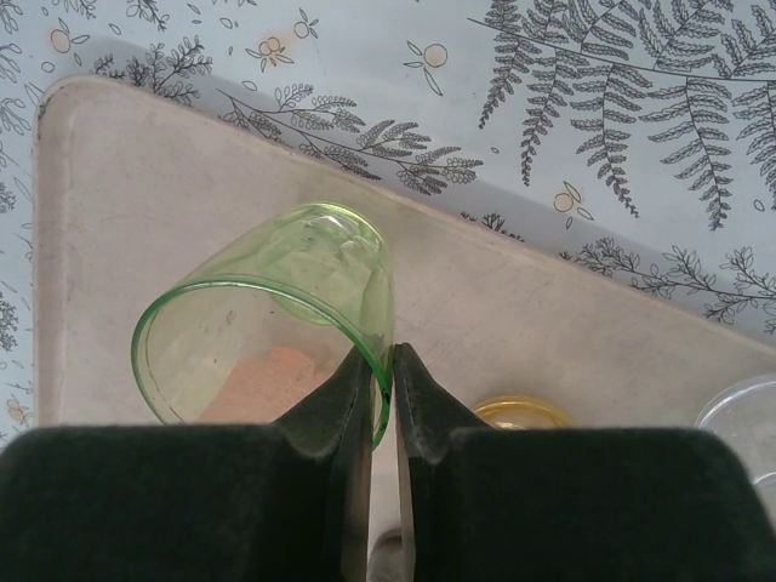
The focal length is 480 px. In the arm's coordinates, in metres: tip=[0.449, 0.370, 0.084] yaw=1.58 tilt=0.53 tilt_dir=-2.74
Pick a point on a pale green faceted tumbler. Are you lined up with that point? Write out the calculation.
Pale green faceted tumbler: at (257, 327)
Where the gripper would land: (419, 280)
Offset right in the image ~ -0.050 m
Offset up in the image ~ -0.005 m
Image right, in the arm's axes = (cos(yaw), sin(yaw)) = (cos(1.58), sin(1.58)) = (-0.009, 1.000)
Image up, in the arm's axes = (-sin(yaw), cos(yaw)) = (-1.000, -0.009)
Move = offset right * image right + offset up * image up = -0.050 * (-0.009, 1.000) + (-0.005) * (-1.000, -0.009) = (0.005, -0.050) m
New position = tip + move = (0.449, 0.370) + (0.005, -0.050) = (0.454, 0.320) m
Distance to move = sqrt(0.005**2 + (-0.050)**2) = 0.050 m
Lined up (within 0.02 m)? 0.050 >= 0.02, so no
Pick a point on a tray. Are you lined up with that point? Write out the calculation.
Tray: at (147, 182)
Where the gripper would land: (419, 280)
Offset right in the image ~ -0.126 m
Offset up in the image ~ 0.038 m
Image right, in the arm's axes = (cos(yaw), sin(yaw)) = (cos(1.58), sin(1.58)) = (-0.009, 1.000)
Image up, in the arm's axes = (-sin(yaw), cos(yaw)) = (-1.000, -0.009)
Move = offset right * image right + offset up * image up = -0.126 * (-0.009, 1.000) + 0.038 * (-1.000, -0.009) = (-0.037, -0.126) m
New position = tip + move = (0.449, 0.370) + (-0.037, -0.126) = (0.412, 0.244) m
Distance to move = sqrt((-0.037)**2 + (-0.126)**2) = 0.131 m
Lined up (within 0.02 m)? 0.131 >= 0.02, so no
